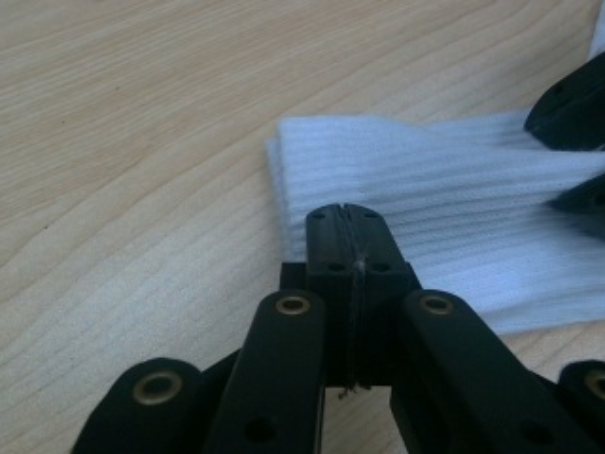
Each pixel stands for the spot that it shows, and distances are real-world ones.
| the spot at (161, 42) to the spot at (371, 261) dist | 5.5 in |
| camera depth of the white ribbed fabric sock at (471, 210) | 4.5 in |
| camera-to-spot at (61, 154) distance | 5.7 in |
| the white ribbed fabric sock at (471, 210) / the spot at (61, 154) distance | 5.4 in |
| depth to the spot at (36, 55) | 6.5 in |
